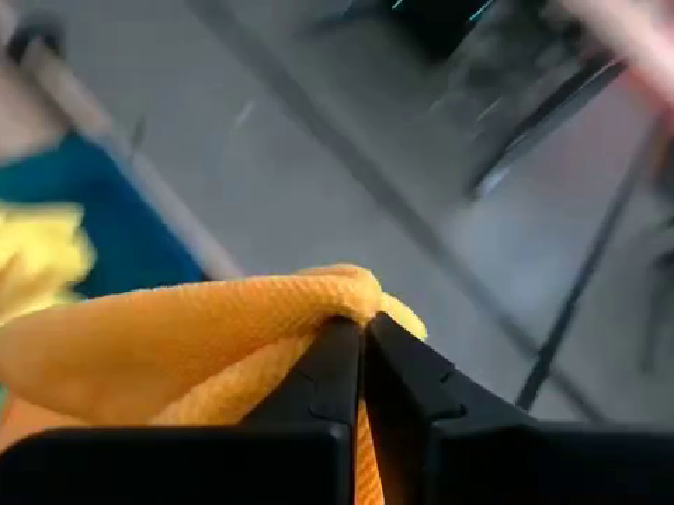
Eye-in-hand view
Q: how far away is the orange towel seen at (313, 316) from the camera in this shot
[m] Use a full sentence.
A: The orange towel seen at (313, 316) appears at a camera distance of 0.10 metres.
Q: how far away is point (79, 246) from the camera in this shot
[m] Use a full sentence.
A: Point (79, 246) appears at a camera distance of 0.41 metres.
Q: how far away is point (253, 42) from the camera in this shot
[m] Use a full sentence.
A: Point (253, 42) appears at a camera distance of 2.15 metres.
Q: how far away is point (372, 63) from the camera in this shot
[m] Use a full sentence.
A: Point (372, 63) appears at a camera distance of 2.54 metres.
Q: how far away is point (313, 136) from the camera in this shot
[m] Use a full sentence.
A: Point (313, 136) appears at a camera distance of 2.05 metres.
